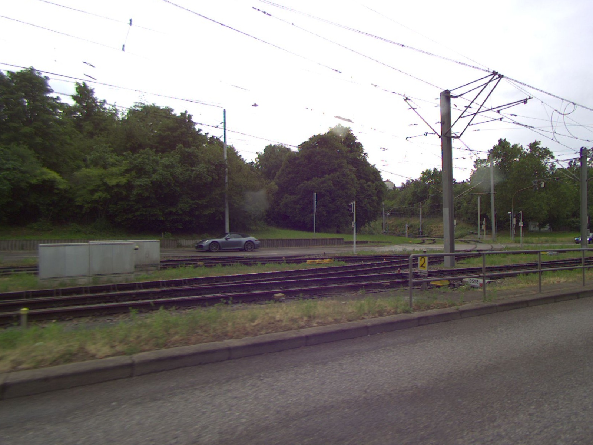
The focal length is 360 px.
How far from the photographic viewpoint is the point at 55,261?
9.92 m

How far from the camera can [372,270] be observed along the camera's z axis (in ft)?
38.1

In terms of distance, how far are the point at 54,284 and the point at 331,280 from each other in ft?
23.8

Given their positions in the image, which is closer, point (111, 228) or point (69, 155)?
point (111, 228)

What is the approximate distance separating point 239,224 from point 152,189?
28.9 ft

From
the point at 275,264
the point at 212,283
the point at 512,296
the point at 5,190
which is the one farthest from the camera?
the point at 5,190

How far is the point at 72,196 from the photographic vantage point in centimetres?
2656

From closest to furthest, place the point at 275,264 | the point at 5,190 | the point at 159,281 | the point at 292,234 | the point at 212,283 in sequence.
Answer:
the point at 212,283, the point at 159,281, the point at 275,264, the point at 5,190, the point at 292,234

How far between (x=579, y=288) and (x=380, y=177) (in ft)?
140

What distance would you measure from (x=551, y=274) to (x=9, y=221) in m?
30.6

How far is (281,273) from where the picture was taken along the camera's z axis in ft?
41.6

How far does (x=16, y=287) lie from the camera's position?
29.1ft

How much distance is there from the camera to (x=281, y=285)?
32.9ft

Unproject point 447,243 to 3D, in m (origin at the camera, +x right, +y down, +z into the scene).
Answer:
(6.54, 0.88, 15.53)

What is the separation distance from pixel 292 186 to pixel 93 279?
34.0m

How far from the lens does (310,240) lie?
105ft

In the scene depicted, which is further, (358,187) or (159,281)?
(358,187)

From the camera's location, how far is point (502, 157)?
205 feet

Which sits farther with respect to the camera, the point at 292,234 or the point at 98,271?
the point at 292,234

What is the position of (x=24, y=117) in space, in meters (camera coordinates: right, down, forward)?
(-22.68, -8.42, 31.56)

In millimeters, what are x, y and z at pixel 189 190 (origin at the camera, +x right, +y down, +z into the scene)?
(-8432, -2395, 29146)

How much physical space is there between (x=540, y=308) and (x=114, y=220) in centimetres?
2859

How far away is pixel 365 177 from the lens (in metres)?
48.8
